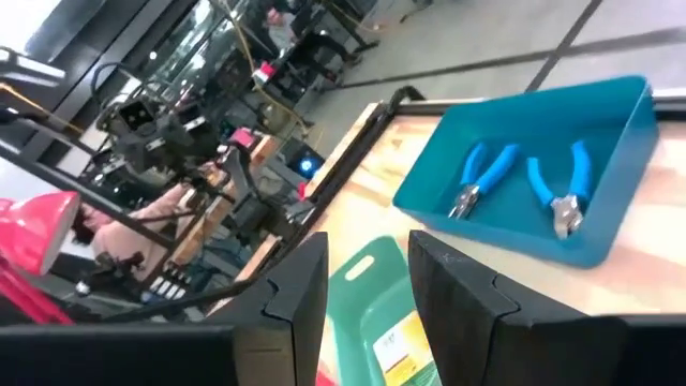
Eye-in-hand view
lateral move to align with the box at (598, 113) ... 10.4 in right
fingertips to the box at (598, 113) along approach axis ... 11.1 in
